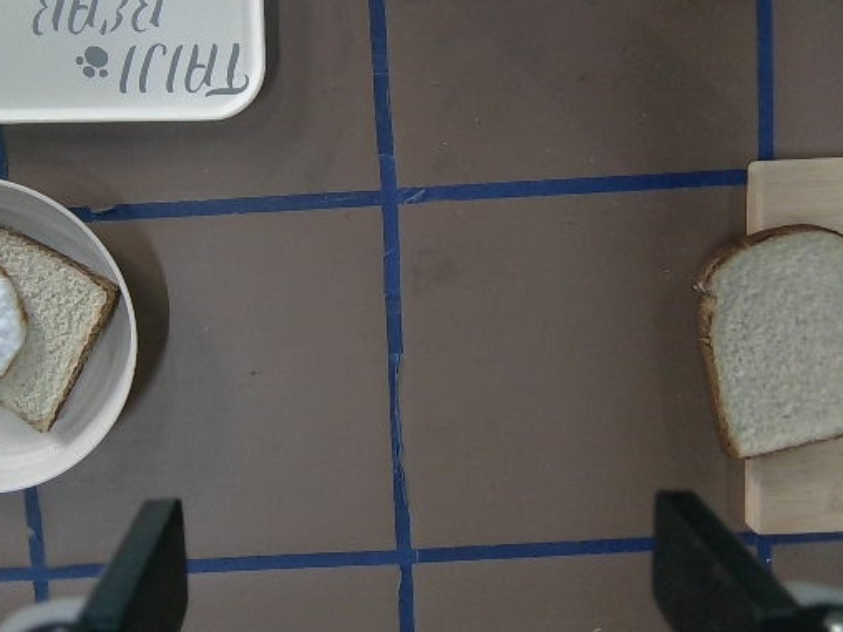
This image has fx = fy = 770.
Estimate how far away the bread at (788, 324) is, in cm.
48.2
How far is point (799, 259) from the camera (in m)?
0.462
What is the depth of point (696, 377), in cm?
49.8
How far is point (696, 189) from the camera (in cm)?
48.5
